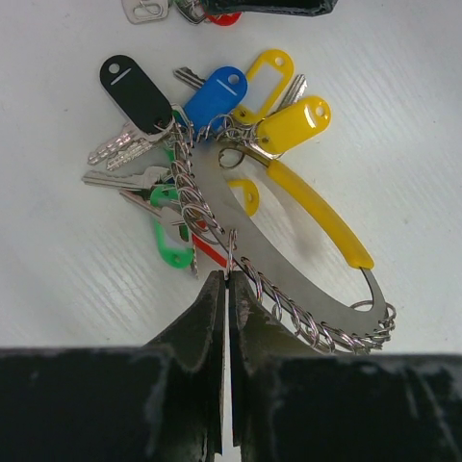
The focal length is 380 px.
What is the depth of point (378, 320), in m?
0.17
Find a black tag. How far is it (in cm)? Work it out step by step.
Position in the image: (127, 84)
Endpoints: (106, 60), (164, 127)
Apparent size = sqrt((164 - 106)**2 + (127 - 60)**2) = 89 px
Physical size ~ 4.8 cm
Distance from the camera = focal length * physical size / apparent size = 380 * 4.8 / 89 = 20.5 cm
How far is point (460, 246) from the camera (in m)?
0.24
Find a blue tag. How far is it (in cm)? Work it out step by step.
Position in the image: (221, 93)
Endpoints: (192, 122), (242, 72)
Apparent size = sqrt((242 - 192)**2 + (122 - 72)**2) = 71 px
Physical size ~ 4.0 cm
Distance from the camera = focal length * physical size / apparent size = 380 * 4.0 / 71 = 21.4 cm
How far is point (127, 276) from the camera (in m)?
0.21
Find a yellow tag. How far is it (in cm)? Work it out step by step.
Position in the image: (302, 119)
Endpoints: (285, 109), (302, 142)
Apparent size = sqrt((302 - 285)**2 + (142 - 109)**2) = 37 px
Physical size ~ 2.1 cm
Distance from the camera = focal length * physical size / apparent size = 380 * 2.1 / 37 = 21.6 cm
